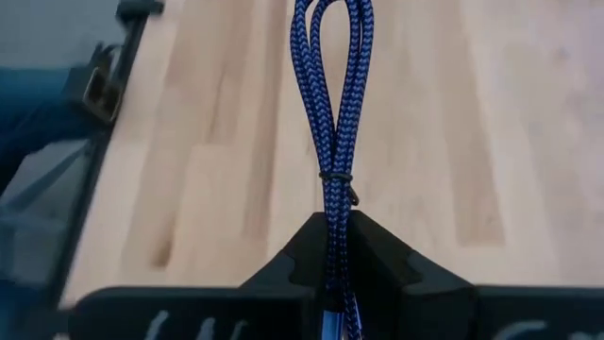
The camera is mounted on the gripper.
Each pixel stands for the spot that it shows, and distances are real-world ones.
* **straight-line distance the spot at pixel (371, 255) to the spot at pixel (585, 98):** 43.8 cm
* **depth to the spot at pixel (435, 23):** 39.5 cm
* **the spot at pixel (585, 98) depth:** 35.6 cm
